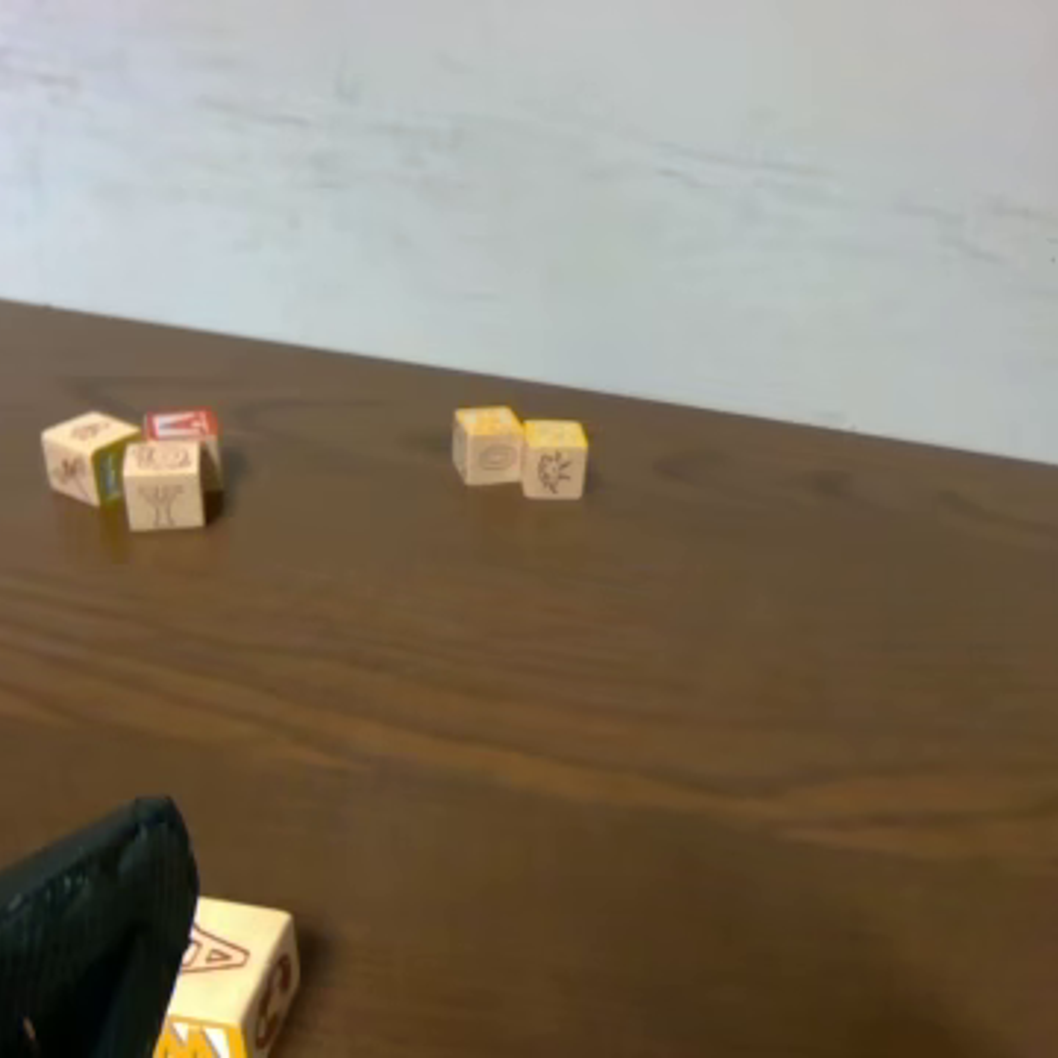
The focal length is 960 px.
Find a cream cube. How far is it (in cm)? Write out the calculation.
Pixel: (166, 504)
Edges: (164, 442), (164, 527)
Size in pixels = 527 - 442 = 85 px
Real size ~ 3.7 cm
Distance from the camera = focal length * real size / size in pixels = 960 * 3.7 / 85 = 41.8 cm
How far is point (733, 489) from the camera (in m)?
0.524
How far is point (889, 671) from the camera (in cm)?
40.6
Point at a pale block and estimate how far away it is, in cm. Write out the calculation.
Pixel: (486, 439)
Edges: (487, 407), (487, 483)
Size in pixels = 483 - 407 = 76 px
Real size ~ 3.9 cm
Distance from the camera = focal length * real size / size in pixels = 960 * 3.9 / 76 = 49.3 cm
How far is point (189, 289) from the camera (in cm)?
59.6
